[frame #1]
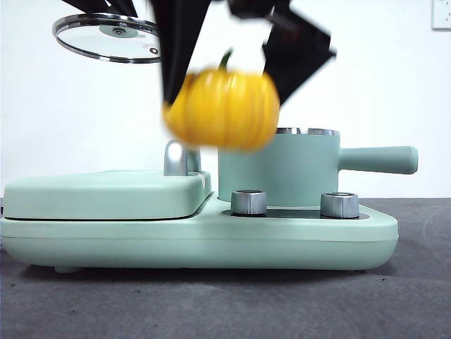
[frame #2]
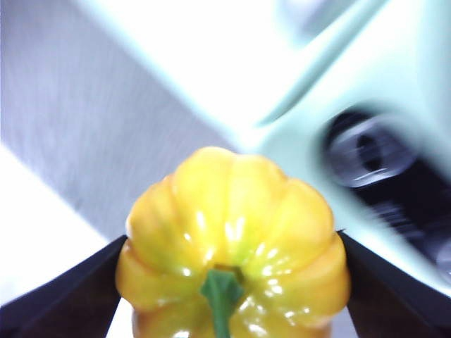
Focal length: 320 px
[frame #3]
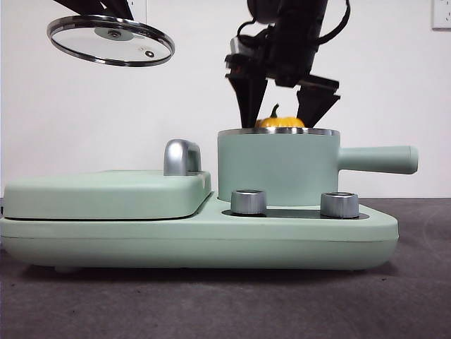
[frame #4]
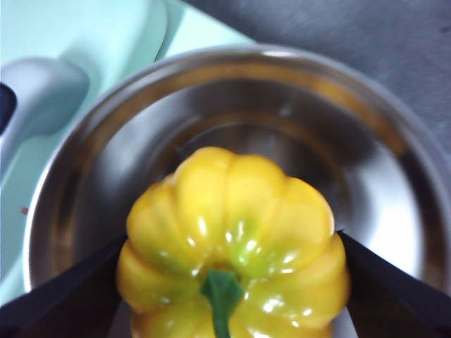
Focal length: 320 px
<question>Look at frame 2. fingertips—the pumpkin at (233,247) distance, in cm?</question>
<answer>3.1</answer>
